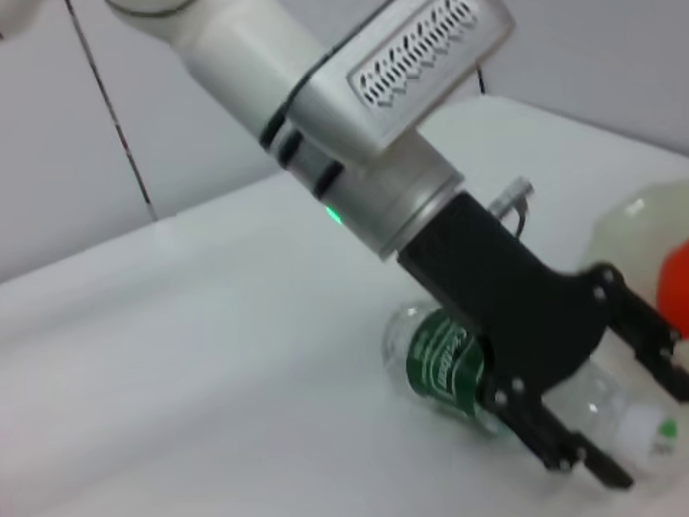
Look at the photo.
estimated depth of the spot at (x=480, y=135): 35.9 inches
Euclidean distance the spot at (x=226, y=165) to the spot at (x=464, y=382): 21.2 inches
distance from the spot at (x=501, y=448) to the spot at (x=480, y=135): 19.1 inches
